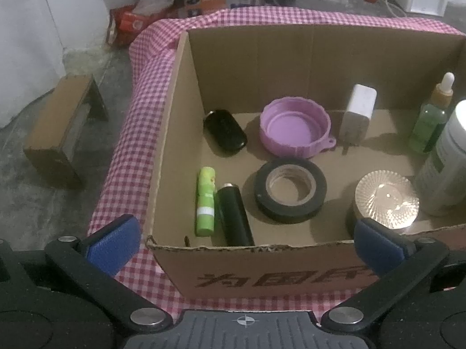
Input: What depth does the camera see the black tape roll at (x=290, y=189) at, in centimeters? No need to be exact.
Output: 29 centimeters
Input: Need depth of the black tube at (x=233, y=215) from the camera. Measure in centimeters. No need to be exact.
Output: 26 centimeters
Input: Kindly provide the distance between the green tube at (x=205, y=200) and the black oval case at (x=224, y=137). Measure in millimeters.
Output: 77 millimeters
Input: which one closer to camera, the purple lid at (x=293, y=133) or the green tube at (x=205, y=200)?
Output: the green tube
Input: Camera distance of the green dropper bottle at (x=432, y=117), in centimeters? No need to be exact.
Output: 29 centimeters
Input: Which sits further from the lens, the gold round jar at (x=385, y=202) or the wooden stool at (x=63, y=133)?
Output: the wooden stool
